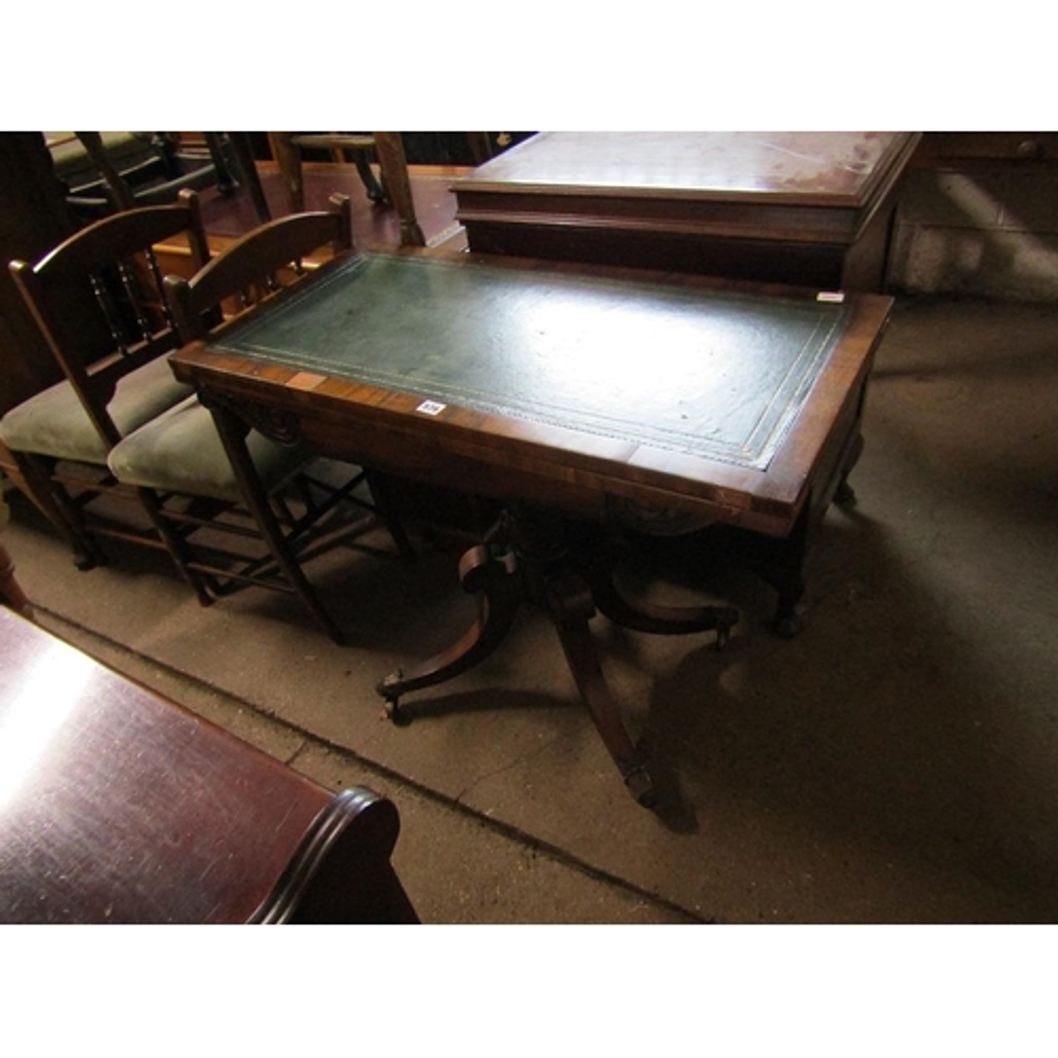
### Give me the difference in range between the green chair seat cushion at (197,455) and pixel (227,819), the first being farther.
2.5 feet

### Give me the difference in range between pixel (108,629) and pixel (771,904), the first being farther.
2.0 feet

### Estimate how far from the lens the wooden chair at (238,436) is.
5.1 feet

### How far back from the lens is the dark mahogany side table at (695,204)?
4.9 feet

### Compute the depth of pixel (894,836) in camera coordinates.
4.7 feet

